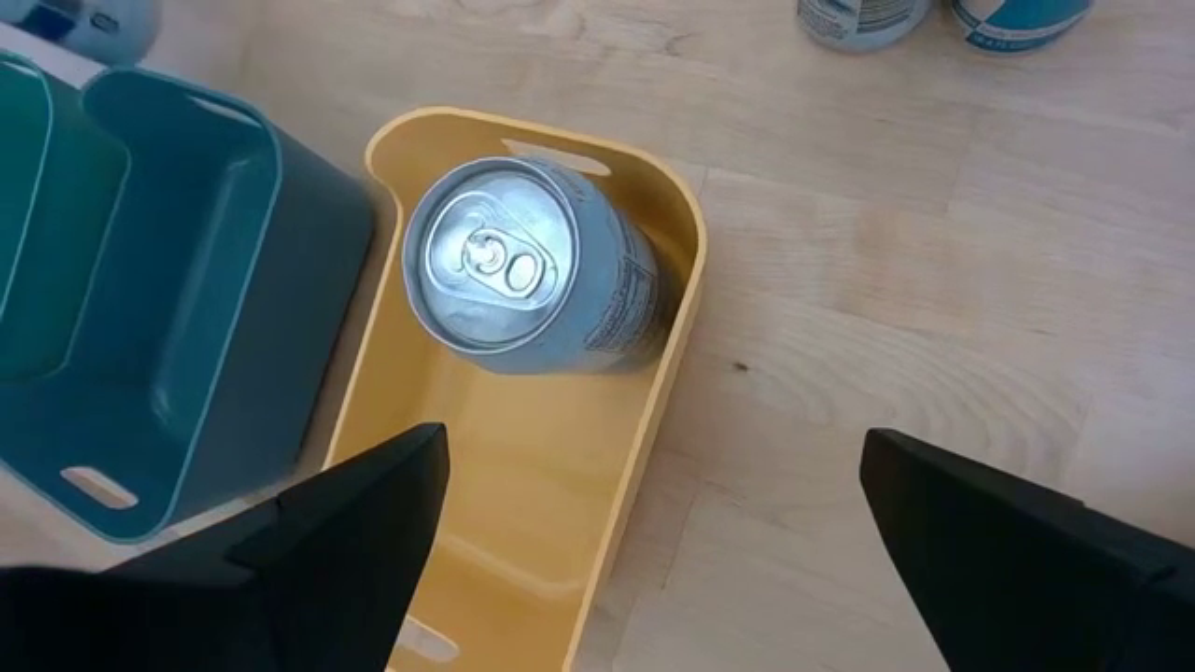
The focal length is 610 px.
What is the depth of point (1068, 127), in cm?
23.2
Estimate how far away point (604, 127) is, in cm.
29.2
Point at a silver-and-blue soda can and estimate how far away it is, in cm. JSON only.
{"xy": [1027, 28], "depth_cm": 22.1}
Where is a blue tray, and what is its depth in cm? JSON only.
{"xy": [159, 428], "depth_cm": 35.3}
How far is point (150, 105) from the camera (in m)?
0.301
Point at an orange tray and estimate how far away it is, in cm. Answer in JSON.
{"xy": [549, 432], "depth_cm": 28.8}
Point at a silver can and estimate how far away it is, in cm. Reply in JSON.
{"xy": [536, 292], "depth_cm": 16.2}
